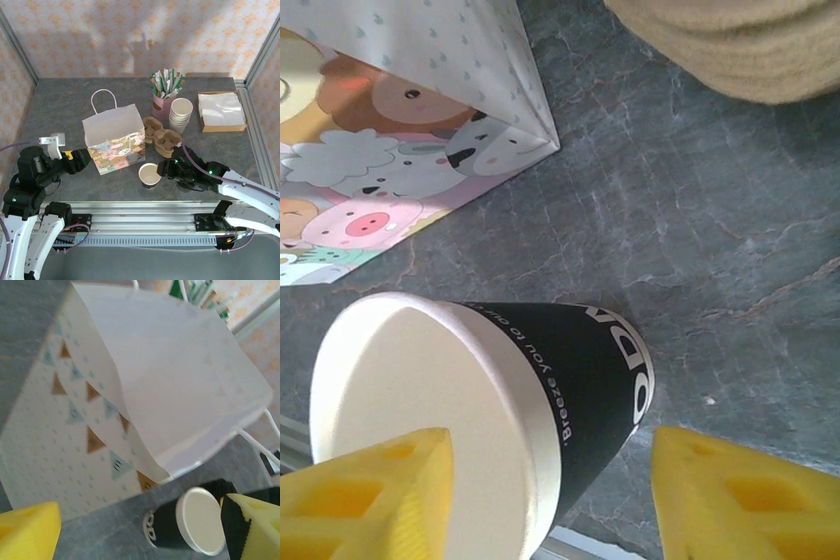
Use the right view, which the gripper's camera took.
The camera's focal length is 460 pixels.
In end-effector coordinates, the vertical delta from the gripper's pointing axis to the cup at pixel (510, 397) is 0.2 centimeters up.
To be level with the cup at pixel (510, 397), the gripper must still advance 1.3 centimeters.
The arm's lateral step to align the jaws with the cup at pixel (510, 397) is 0.9 centimeters left.
